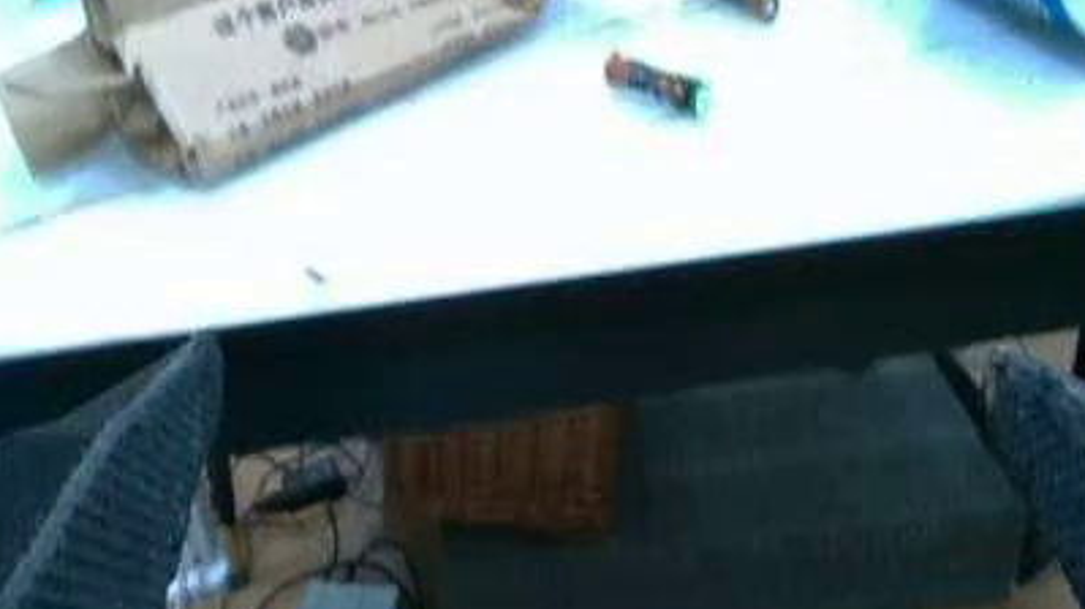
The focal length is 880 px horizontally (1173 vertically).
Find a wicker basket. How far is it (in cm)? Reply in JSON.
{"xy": [542, 474], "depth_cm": 113.7}
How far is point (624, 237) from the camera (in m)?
0.258
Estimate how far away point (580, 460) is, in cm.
113.1
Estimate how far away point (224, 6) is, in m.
0.340
